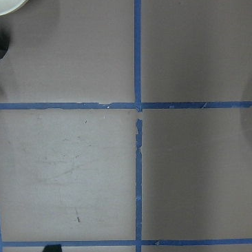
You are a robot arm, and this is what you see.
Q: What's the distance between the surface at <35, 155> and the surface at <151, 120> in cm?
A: 19.8 centimetres
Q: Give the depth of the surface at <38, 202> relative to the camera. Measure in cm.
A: 53.9 centimetres
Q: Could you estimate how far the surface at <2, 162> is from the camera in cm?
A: 52.7 centimetres
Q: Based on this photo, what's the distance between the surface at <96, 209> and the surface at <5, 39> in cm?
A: 30.7 centimetres
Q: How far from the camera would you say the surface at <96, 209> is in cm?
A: 54.0 centimetres
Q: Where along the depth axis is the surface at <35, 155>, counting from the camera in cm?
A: 52.4 centimetres
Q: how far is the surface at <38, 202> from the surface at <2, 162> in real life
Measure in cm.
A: 8.8 centimetres
